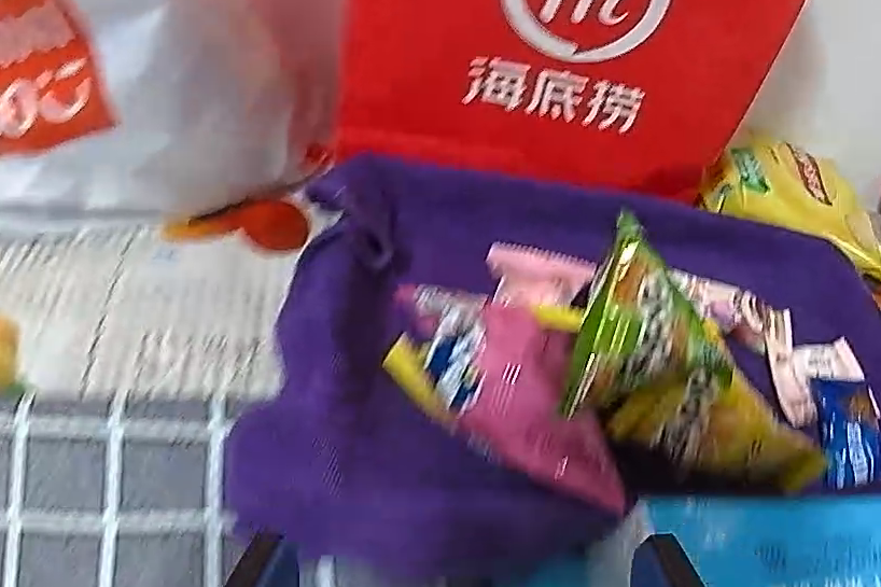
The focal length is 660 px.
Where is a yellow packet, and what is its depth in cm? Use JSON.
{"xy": [766, 180], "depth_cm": 41.2}
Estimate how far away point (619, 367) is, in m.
0.230
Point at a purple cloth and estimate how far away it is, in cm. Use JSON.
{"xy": [341, 466], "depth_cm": 22.4}
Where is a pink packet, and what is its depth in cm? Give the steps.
Position in the image: (485, 369)
Opposite edges: (481, 448), (555, 333)
Span in pixels = √((555 - 481)² + (448 - 333)²) = 137 px
Actual span ≈ 5.0 cm
Depth = focal length × actual span / span in pixels = 660 × 5.0 / 137 = 24.1 cm
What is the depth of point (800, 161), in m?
0.446
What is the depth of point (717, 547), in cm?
20.9
